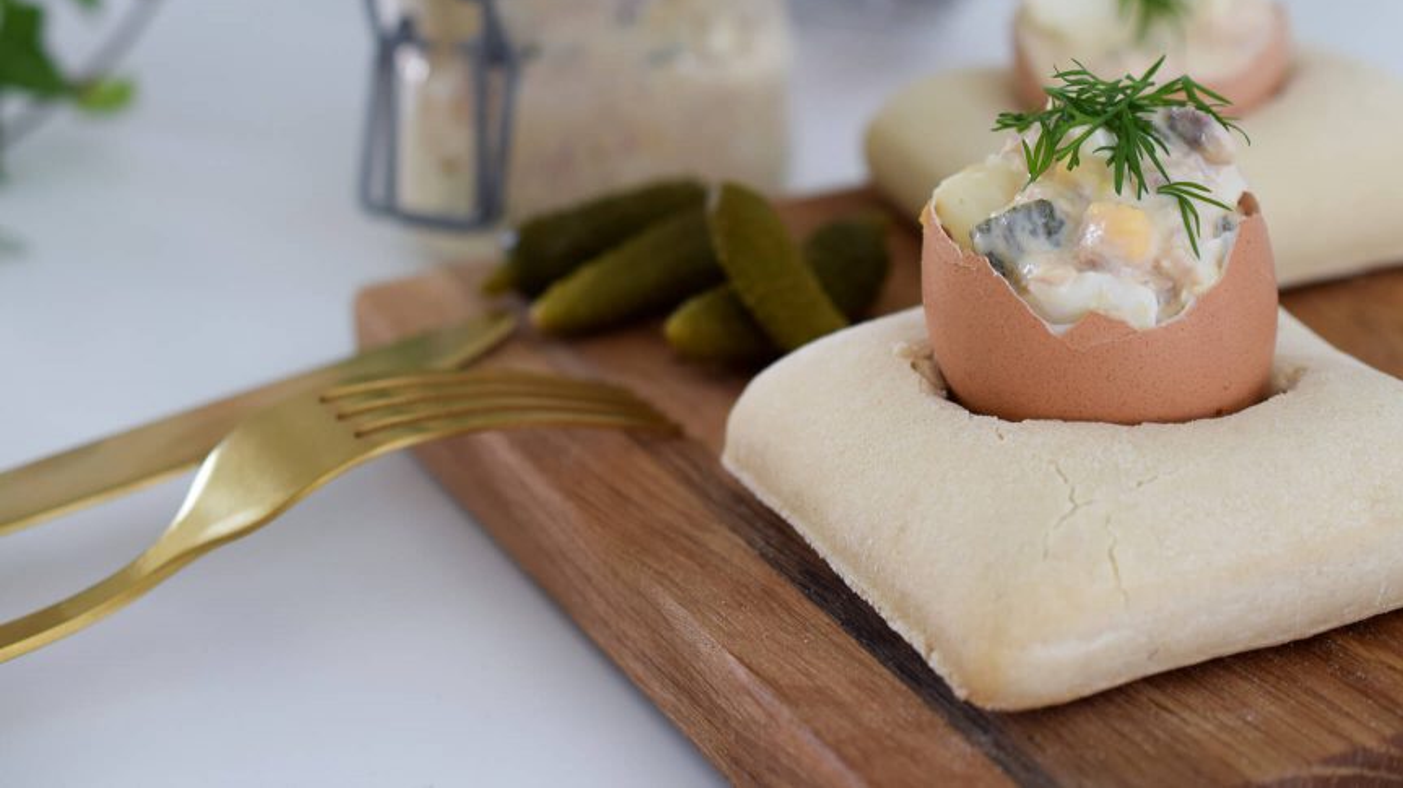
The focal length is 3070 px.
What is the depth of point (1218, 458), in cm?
38.8
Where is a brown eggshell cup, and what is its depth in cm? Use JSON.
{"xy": [1101, 345], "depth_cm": 39.2}
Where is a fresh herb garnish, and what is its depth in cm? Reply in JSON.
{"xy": [1120, 132], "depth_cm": 39.4}
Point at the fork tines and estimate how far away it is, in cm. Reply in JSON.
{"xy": [483, 398], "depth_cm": 43.4}
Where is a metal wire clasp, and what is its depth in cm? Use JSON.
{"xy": [392, 93], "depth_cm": 52.8}
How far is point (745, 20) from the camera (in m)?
0.54
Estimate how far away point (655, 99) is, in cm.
52.6
